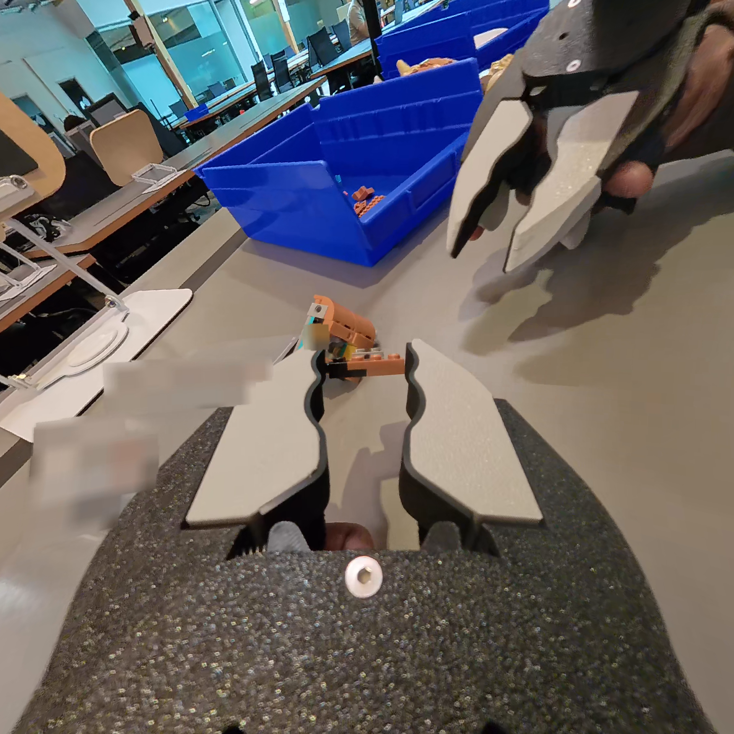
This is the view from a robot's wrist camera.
<question>I want to know how far the spot at pixel 237,260 is from the camera. (Unit: cm) Digits only.</question>
<answer>43.5</answer>
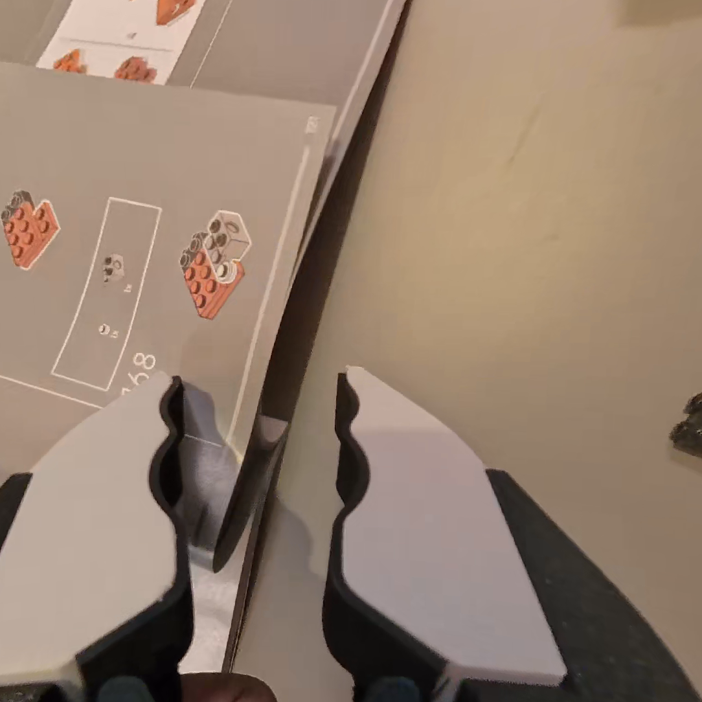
<question>I want to know how far the spot at pixel 572,557 is from the camera. (Unit: cm) Digits only.</question>
<answer>8.0</answer>
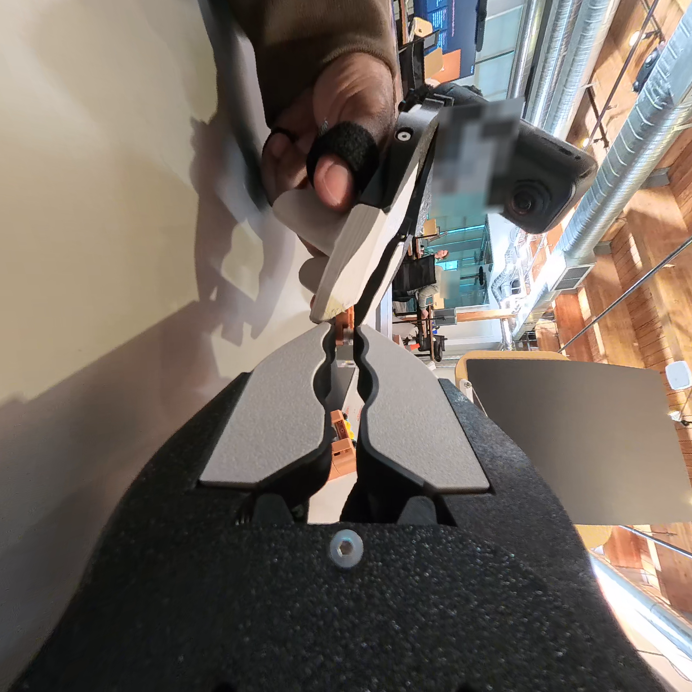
<question>I want to know how far the spot at pixel 648,672 is from the camera. (Unit: cm) Digits only.</question>
<answer>4.2</answer>
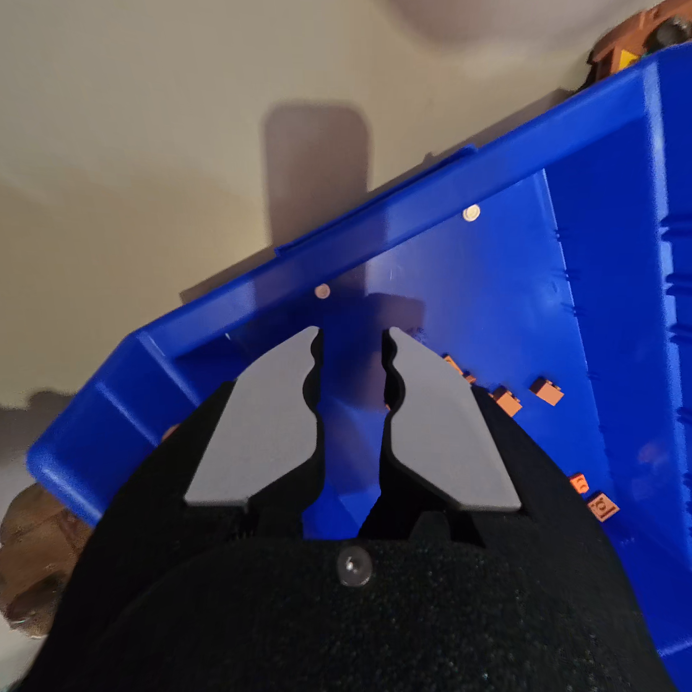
<question>I want to know how far the spot at pixel 364,380 is from the camera. (Unit: cm) Digits only.</question>
<answer>18.5</answer>
